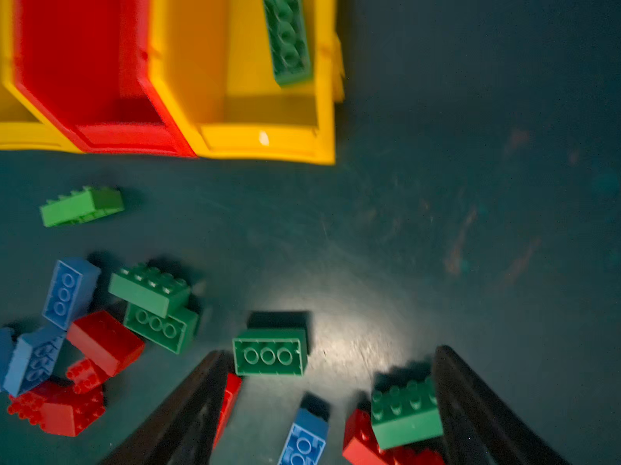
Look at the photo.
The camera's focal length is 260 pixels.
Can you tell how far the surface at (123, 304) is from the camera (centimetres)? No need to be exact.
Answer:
29 cm.
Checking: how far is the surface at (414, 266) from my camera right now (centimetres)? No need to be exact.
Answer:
22 cm.
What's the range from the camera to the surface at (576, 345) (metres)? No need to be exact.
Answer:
0.21 m.
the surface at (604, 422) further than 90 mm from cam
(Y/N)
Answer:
Y.
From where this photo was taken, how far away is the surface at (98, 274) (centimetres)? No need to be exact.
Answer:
29 cm.
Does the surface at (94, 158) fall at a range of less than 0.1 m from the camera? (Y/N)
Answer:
N.
